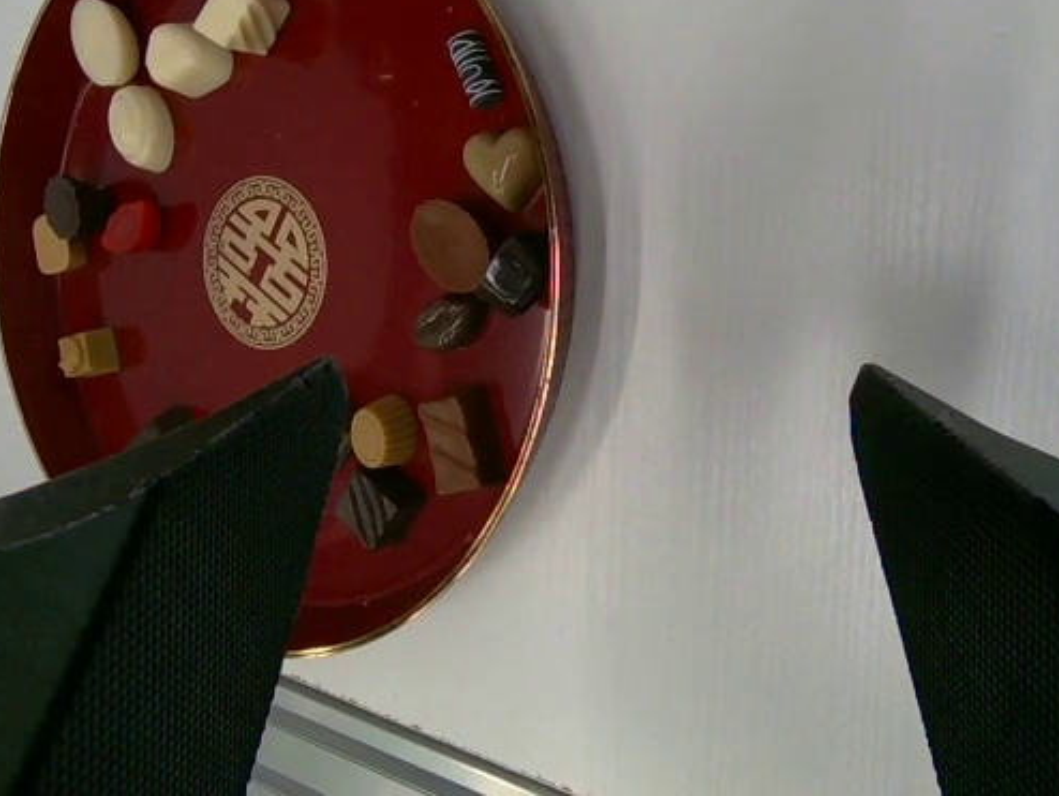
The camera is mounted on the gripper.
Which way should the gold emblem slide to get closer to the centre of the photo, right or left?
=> Right.
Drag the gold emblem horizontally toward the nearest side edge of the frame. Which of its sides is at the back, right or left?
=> Right.
